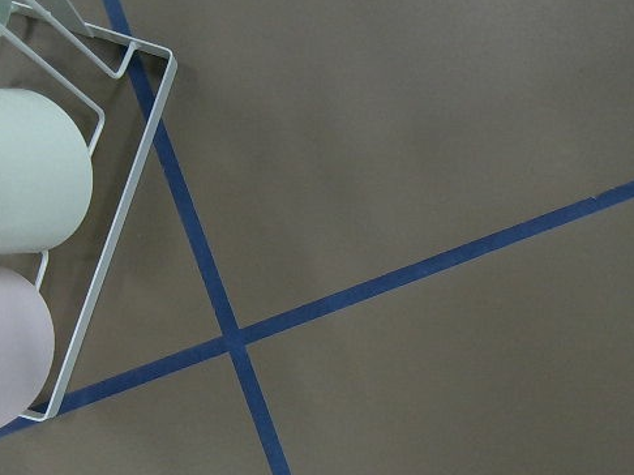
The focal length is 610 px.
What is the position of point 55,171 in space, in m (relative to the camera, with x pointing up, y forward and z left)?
(0.028, 0.259, 0.110)

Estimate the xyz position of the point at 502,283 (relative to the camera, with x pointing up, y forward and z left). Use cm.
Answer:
(-2.8, 36.0, -11.1)

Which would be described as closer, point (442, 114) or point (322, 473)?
point (322, 473)

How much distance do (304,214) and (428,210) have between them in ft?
0.245

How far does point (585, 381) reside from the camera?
35.2cm

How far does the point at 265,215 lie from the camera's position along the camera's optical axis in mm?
363

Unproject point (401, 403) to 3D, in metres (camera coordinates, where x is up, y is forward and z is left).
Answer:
(-0.097, 0.348, -0.049)

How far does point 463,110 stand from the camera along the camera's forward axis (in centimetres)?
37.5

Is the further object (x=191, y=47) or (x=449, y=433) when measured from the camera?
(x=191, y=47)

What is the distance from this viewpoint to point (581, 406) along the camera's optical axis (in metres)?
0.350

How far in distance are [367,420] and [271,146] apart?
0.172 m

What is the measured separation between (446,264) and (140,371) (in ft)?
0.624

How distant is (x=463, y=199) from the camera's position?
1.204 feet

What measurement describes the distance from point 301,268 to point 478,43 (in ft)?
0.581

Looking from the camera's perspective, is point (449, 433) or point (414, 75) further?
point (414, 75)

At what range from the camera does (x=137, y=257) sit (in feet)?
1.175

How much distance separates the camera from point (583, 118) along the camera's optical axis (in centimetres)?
37.6

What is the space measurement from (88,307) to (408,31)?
254mm

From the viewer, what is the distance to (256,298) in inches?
14.02

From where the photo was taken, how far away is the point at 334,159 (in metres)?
0.369

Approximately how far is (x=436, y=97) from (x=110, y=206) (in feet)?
0.679
